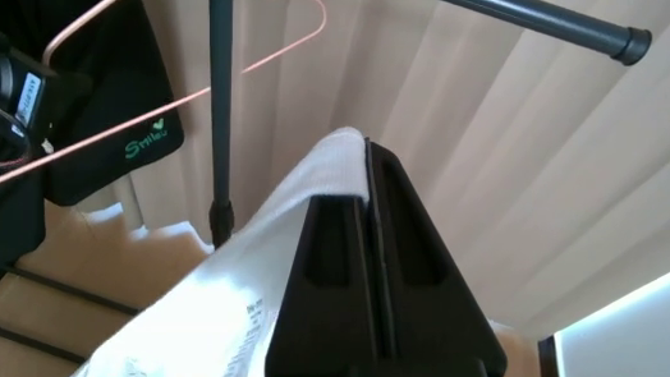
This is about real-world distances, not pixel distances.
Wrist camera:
The direct distance between pixel [417, 38] and pixel [209, 194] works out to 0.777 m.
From where the picture was taken, pixel [209, 194] is about 1.222 m away.
Pixel [569, 203] lies at a distance from pixel [183, 269] of about 1.121 m.
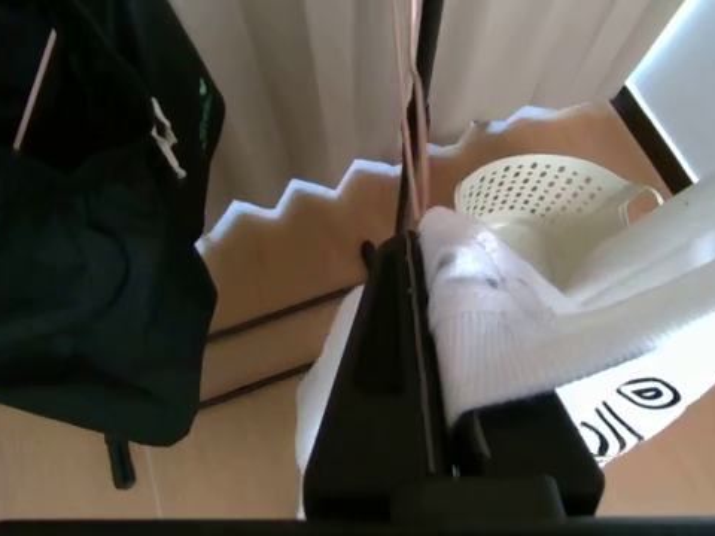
The direct distance between pixel [102, 414] and pixel [84, 472] works out to 0.810 m.
From where the picture was taken, pixel [559, 146] is about 1.540 m away.
Pixel [118, 237] lies at a distance from pixel [26, 85] of about 0.135 m.
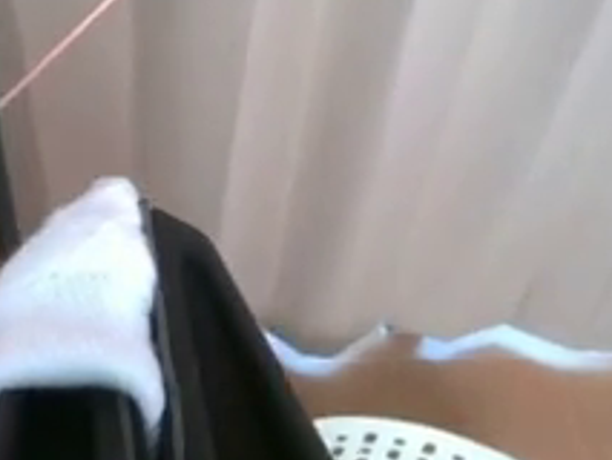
The direct distance between pixel [510, 153] and pixel [84, 136] works out to 0.492 m.
From where the picture was taken, pixel [510, 153] is about 1.183 m away.
Pixel [576, 41] lies at a distance from pixel [308, 274] of about 0.481 m.
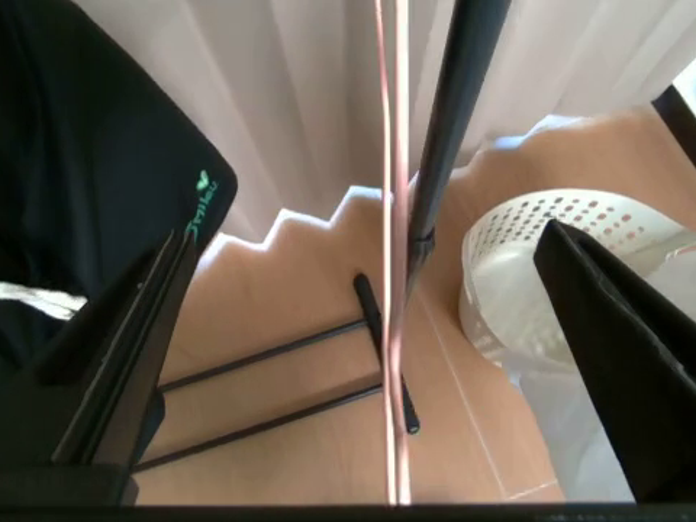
The direct distance between pixel [221, 350] and pixel [277, 181] works out to 0.455 m.
From where the picture was taken, pixel [116, 213] is about 0.392 m away.
Pixel [251, 77] lies at a distance from pixel [509, 179] of about 0.835 m.
